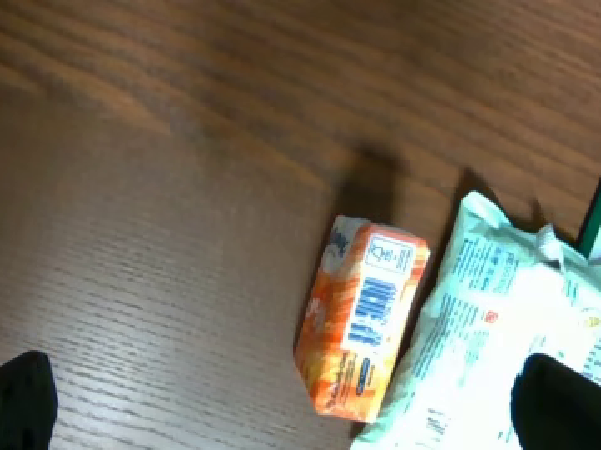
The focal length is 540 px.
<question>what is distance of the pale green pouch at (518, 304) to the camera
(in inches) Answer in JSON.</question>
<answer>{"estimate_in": 9.2}</answer>
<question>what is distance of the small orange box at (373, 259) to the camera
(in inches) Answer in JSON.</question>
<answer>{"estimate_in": 8.0}</answer>
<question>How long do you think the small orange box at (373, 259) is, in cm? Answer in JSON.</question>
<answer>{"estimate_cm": 7.4}</answer>
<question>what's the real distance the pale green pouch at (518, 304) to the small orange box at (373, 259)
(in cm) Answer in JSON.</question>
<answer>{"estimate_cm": 7.9}</answer>
